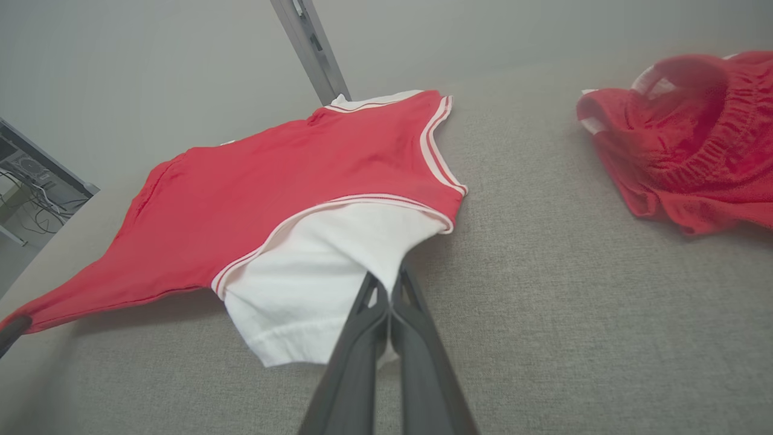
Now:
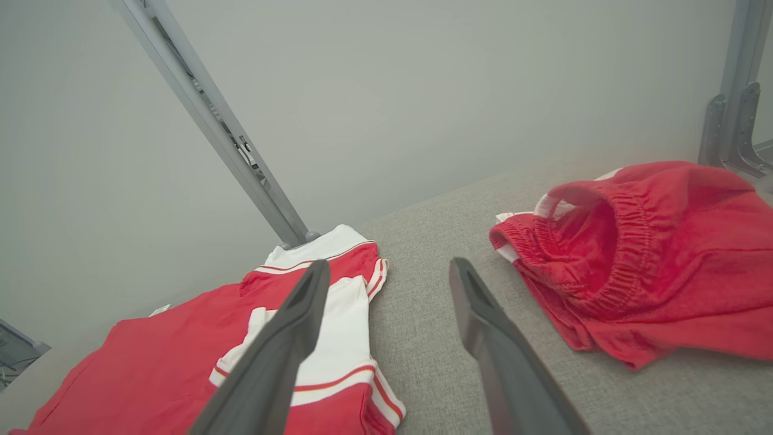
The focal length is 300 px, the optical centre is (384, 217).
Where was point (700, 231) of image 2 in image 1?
out of view
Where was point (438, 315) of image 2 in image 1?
[505, 176]
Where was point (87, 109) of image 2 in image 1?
out of view
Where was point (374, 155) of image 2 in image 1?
[438, 17]
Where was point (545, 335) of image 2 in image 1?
[611, 201]
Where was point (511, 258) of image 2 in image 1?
[594, 130]
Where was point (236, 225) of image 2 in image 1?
[282, 84]
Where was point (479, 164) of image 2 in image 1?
[554, 43]
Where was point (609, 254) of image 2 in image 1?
[702, 132]
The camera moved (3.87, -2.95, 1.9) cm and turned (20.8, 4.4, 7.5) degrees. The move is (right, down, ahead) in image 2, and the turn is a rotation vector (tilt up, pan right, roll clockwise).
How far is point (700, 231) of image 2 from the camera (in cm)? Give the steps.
Match in image 1: out of view, so can't triangulate
Estimated depth ≈ 16.3 cm
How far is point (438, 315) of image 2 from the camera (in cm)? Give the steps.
Match in image 1: (505, 176)
Lens distortion: small
Corrected for the turn = (505, 176) rotated by (-20.8, -4.4, -7.5) degrees = (481, 272)
Parallax in x = 481 − 438 = 43 px
Pixels from centre = 481 − 384 = 97 px
Depth = (focal length × move right − pixels from centre × move ahead) ÷ parallax = (300 × 3.87 − 97 × 1.9) ÷ 43 = (1161 − 184.3) ÷ 43 = 976.7 ÷ 43 = 22.7 cm
